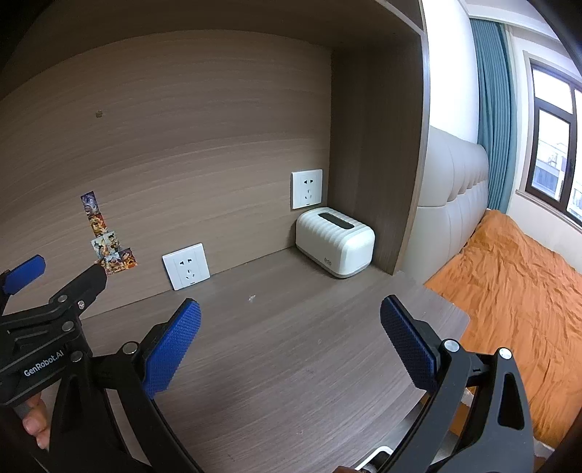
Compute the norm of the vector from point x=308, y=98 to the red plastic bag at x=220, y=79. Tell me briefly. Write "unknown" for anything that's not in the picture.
unknown
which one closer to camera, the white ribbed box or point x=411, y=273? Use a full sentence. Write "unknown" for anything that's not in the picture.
Depth-wise, of the white ribbed box and point x=411, y=273, the nearer is the white ribbed box.
